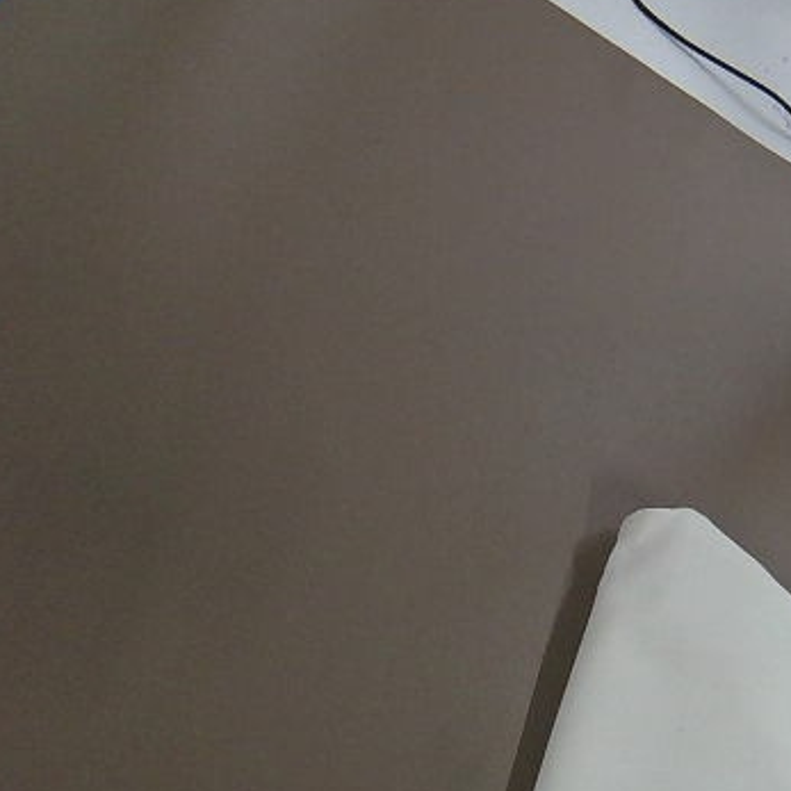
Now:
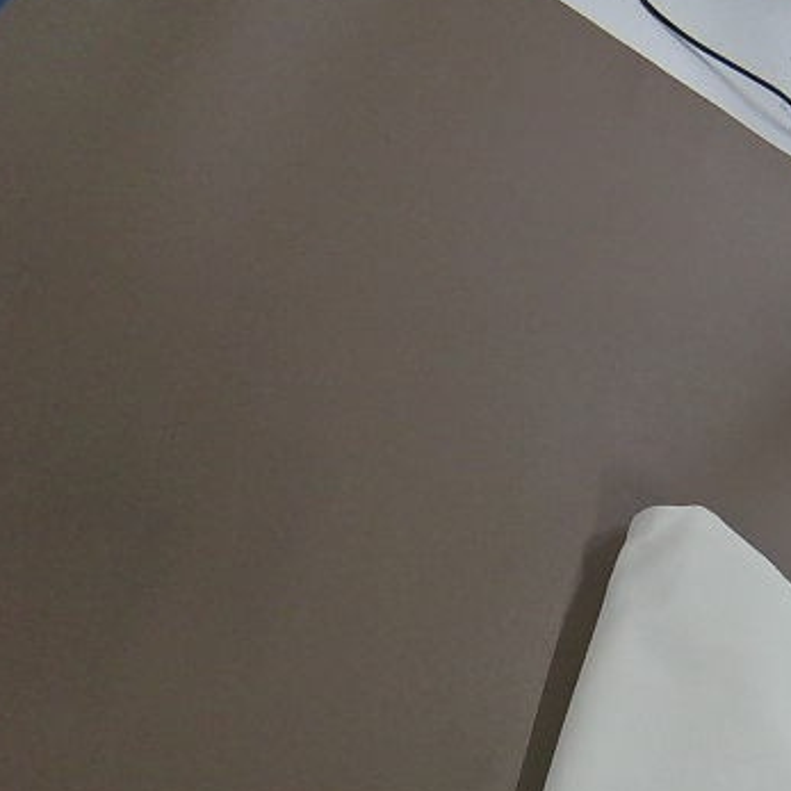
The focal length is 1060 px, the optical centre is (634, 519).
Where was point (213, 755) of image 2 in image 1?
[201, 758]
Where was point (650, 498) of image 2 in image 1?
[641, 500]
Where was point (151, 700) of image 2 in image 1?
[139, 703]
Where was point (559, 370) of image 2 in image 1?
[550, 372]
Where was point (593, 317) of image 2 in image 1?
[585, 319]
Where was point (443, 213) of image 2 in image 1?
[434, 214]
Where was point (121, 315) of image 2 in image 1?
[110, 317]
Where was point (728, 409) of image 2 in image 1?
[719, 410]
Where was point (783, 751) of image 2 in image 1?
[773, 753]
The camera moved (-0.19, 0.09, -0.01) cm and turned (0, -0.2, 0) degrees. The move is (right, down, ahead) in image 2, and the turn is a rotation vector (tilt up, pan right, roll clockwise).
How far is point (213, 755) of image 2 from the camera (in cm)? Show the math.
In image 1: (201, 758)
Lens distortion: small
Corrected for the turn = (201, 758) rotated by (0, 0.2, 0) degrees = (205, 758)
Disparity in x = 205 - 213 = -8 px, too small to triangulate
Depth by eye: about 27.8 cm
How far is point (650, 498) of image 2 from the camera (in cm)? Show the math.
In image 1: (641, 500)
Lens distortion: small
Corrected for the turn = (641, 500) rotated by (0, 0.2, 0) degrees = (645, 500)
Disparity in x = 645 - 650 = -5 px, too small to triangulate
Depth by eye: about 38.0 cm
